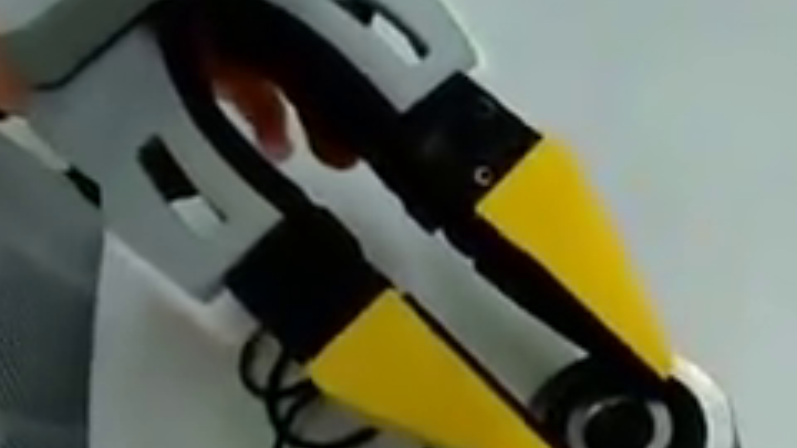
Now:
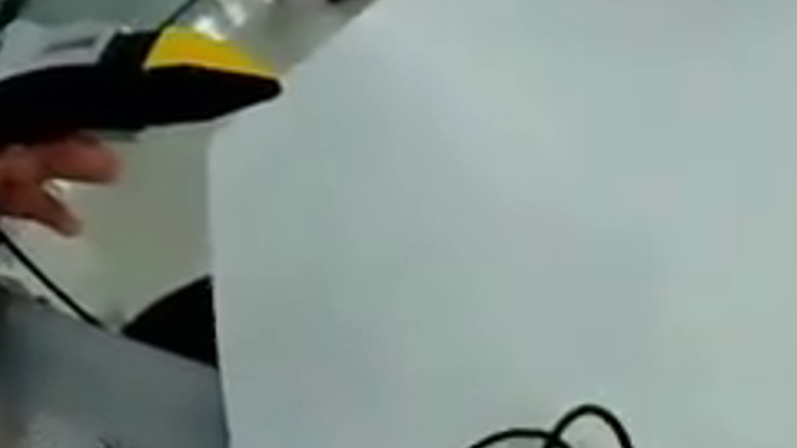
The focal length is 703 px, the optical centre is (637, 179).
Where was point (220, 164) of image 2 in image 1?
hidden
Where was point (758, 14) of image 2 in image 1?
out of view
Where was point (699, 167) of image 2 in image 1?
[554, 105]
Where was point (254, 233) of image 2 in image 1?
hidden
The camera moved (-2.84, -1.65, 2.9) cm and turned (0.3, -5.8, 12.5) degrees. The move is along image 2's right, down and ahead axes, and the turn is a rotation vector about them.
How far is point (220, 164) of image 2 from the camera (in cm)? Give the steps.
Match in image 1: hidden, so can't triangulate
Depth ≈ 41.5 cm
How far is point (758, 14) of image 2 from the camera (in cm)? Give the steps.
Match in image 1: out of view, so can't triangulate
Depth ≈ 26.9 cm
